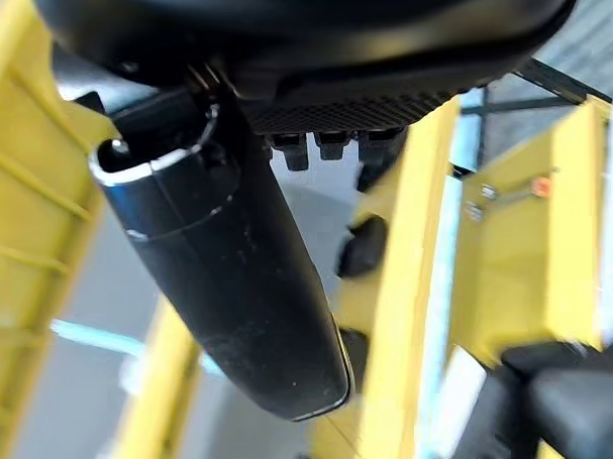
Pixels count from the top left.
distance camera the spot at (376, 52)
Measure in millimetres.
48 millimetres

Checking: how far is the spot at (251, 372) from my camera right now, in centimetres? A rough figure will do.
8 centimetres

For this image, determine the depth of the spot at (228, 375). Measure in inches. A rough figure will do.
3 inches

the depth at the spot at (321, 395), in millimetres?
101 millimetres

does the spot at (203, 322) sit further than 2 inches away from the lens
Yes

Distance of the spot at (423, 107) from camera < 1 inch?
No

